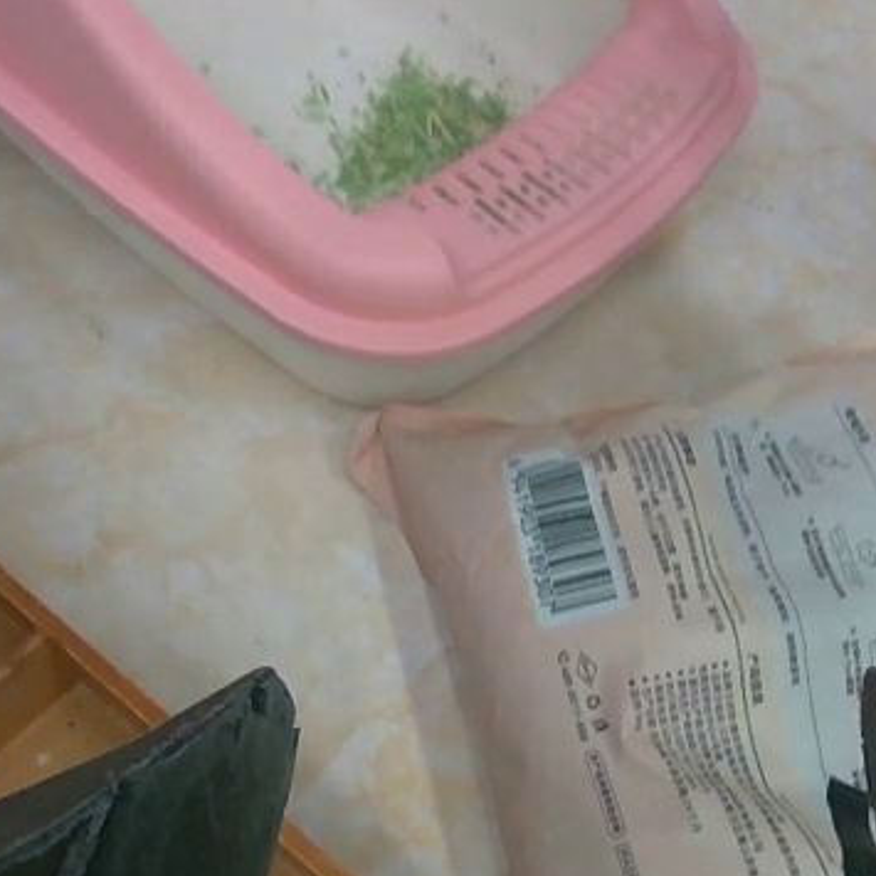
The approach depth from the fingertips to the litter box seen at (x=156, y=95) is about 24.5 centimeters.
Relative to the gripper, the litter box seen at (x=156, y=95) is on the left.
